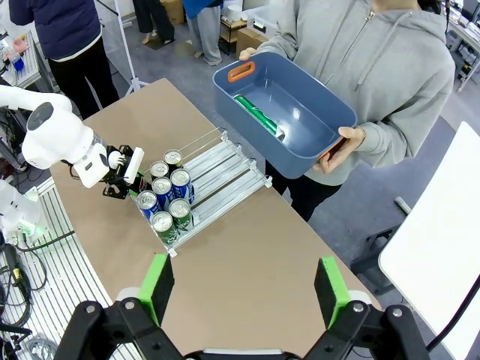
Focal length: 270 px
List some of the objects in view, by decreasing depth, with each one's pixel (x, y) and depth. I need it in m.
- cardboard box: [247, 37]; 2.155 m
- clear plastic container: [263, 19]; 1.989 m
- white metal rack: [116, 46]; 1.840 m
- black stool: [376, 243]; 1.684 m
- white metal rack: [222, 177]; 0.849 m
- white table: [433, 260]; 0.757 m
- blue soda can: [180, 178]; 0.685 m
- blue soda can: [162, 187]; 0.669 m
- blue soda can: [147, 201]; 0.646 m
- green soda can: [180, 209]; 0.644 m
- green soda can: [162, 223]; 0.624 m

